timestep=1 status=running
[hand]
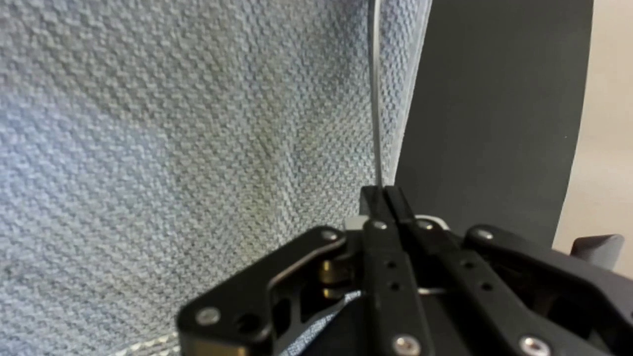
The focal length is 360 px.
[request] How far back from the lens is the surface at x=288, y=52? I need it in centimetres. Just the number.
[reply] 15.6
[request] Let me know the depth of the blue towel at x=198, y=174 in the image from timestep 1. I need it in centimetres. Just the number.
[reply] 14.9
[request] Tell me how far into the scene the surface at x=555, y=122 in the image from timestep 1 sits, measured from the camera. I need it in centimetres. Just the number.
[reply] 32.3
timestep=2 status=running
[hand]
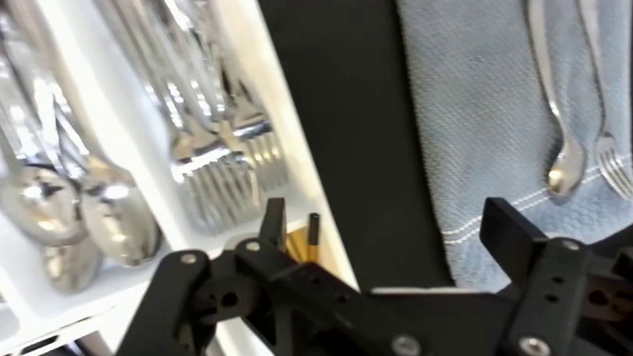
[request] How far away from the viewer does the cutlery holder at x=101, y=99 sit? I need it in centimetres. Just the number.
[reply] 19.8
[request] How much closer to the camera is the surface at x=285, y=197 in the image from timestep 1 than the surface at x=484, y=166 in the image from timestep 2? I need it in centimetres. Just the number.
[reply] 12.9
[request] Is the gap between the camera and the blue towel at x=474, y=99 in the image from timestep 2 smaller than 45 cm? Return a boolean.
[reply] true
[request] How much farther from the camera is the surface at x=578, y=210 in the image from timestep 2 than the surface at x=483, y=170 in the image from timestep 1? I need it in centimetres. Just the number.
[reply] 5.8
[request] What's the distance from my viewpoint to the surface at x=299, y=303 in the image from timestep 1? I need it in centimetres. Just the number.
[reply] 11.3
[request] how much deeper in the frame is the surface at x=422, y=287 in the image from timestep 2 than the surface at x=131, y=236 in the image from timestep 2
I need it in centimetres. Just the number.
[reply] 10.1
